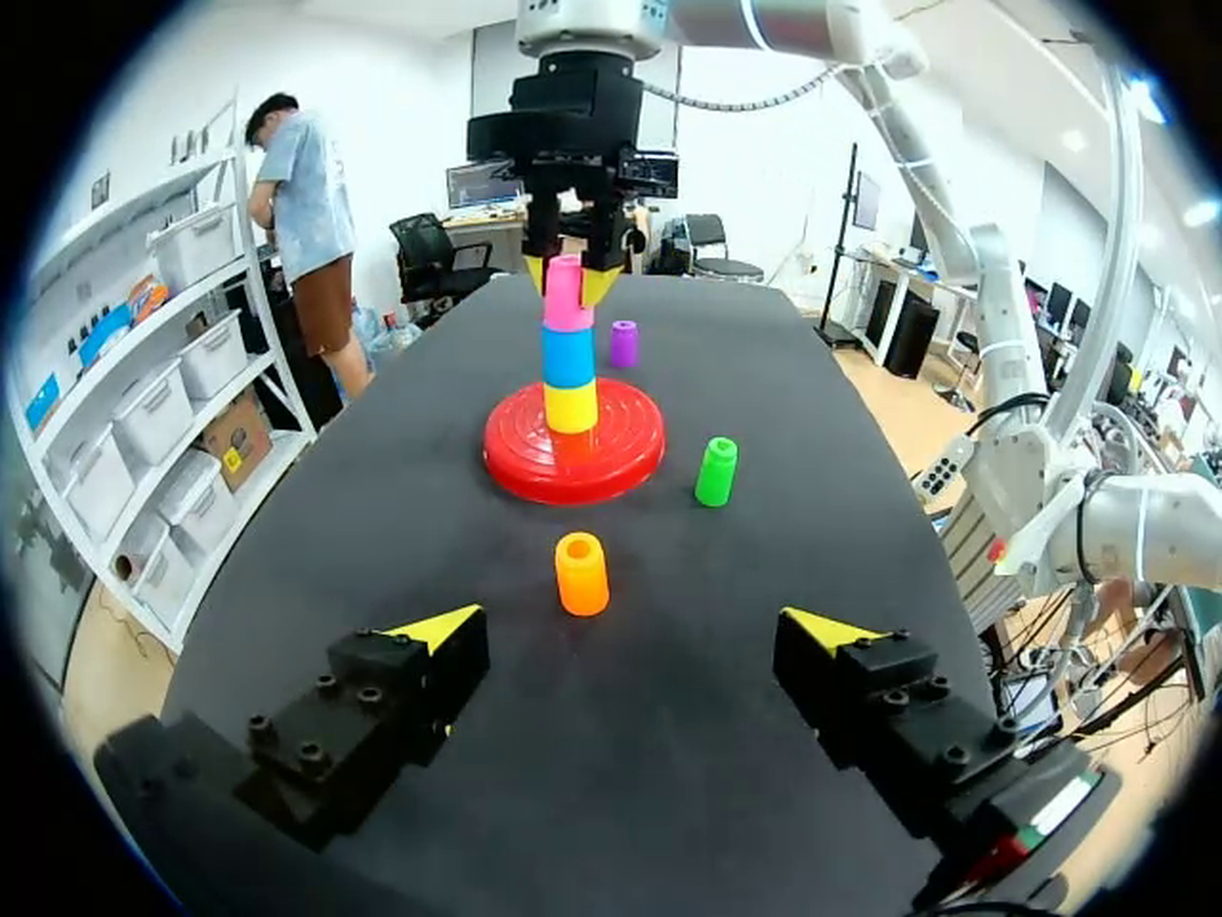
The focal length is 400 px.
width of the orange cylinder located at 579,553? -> 2.8 cm
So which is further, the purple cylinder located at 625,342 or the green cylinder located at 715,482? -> the purple cylinder
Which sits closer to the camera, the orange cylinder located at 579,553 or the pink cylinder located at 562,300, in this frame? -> the orange cylinder
